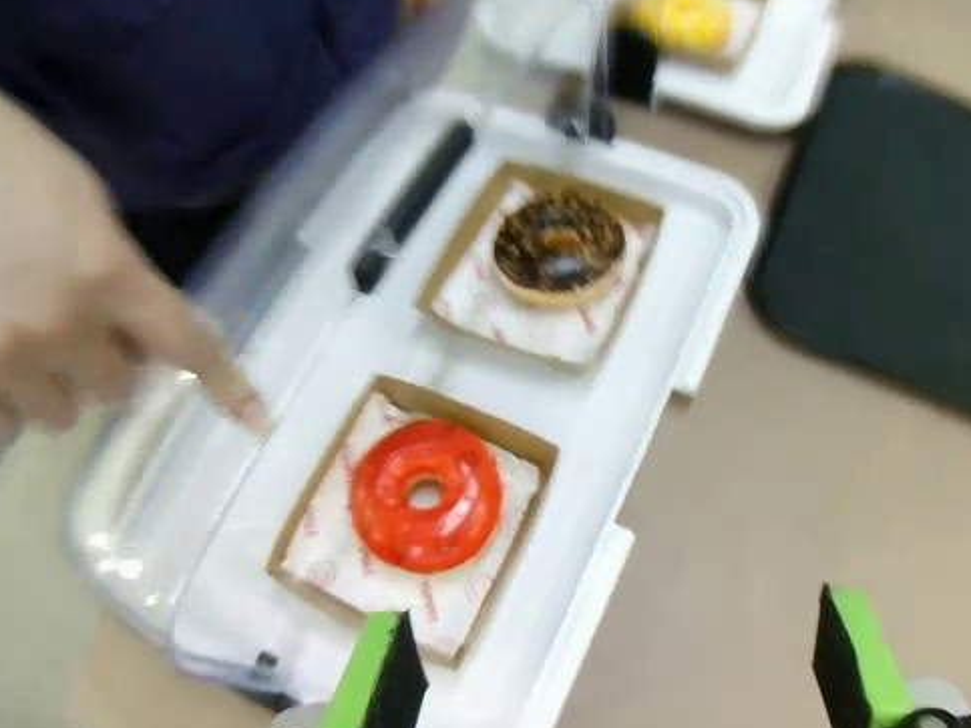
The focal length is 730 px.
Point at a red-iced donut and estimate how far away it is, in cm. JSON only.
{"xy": [437, 455], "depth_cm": 41.5}
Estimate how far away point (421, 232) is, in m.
0.530
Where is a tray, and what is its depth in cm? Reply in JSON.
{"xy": [183, 501], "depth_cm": 27.6}
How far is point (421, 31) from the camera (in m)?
0.380
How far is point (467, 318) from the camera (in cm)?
49.3
